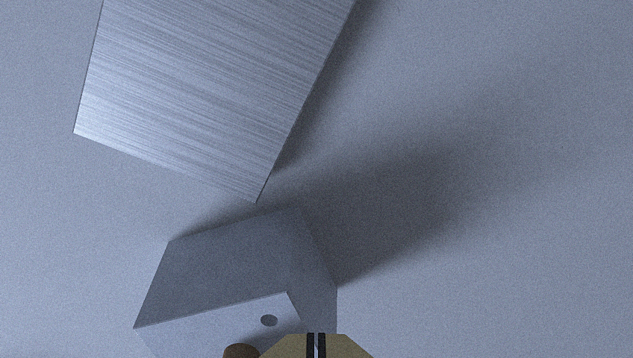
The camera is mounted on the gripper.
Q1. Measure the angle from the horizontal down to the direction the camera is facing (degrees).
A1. ~57°

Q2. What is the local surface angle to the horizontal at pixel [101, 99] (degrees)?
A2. ~0°

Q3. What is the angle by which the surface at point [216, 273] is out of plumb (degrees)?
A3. ~0°

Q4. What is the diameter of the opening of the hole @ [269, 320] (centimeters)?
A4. ~0.7 centimetres

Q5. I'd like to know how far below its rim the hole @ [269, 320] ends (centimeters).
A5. ~0.3 centimetres

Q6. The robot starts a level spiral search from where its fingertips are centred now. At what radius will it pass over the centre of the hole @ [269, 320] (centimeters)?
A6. ~8.2 centimetres

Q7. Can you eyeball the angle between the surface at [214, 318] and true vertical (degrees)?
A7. ~90°

